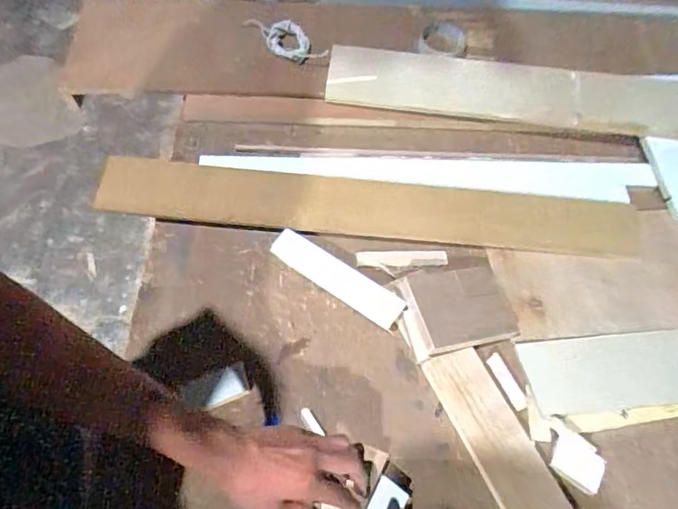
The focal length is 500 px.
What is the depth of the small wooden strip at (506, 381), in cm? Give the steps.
Edges: (490, 355), (525, 409)
Actual size ≈ 8.1 cm
Size in pixels = √((525 − 490)² + (409 − 355)²) = 64 px
Depth = focal length × actual size ÷ size in pixels = 500 × 8.1 ÷ 64 = 63.3 cm
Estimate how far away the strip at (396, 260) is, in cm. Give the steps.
Edges: (355, 260), (447, 258)
Actual size ≈ 13.1 cm
Size in pixels = √((447 − 355)² + (260 − 258)²) = 92 px
Depth = focal length × actual size ÷ size in pixels = 500 × 13.1 ÷ 92 = 71.2 cm
